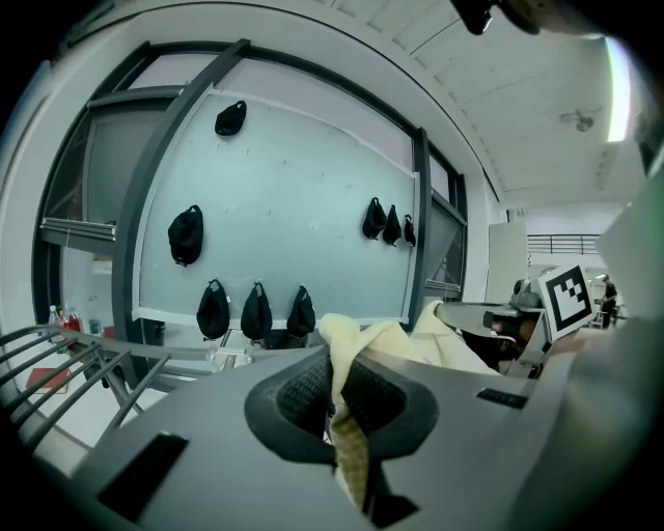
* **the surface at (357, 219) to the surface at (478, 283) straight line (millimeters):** 1531
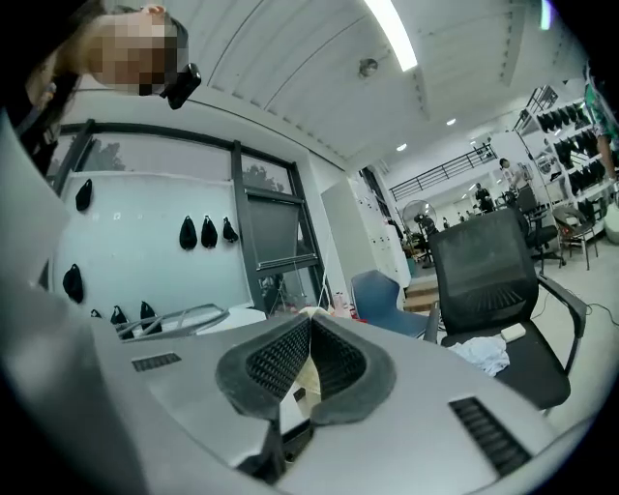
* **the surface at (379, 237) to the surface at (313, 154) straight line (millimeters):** 1612
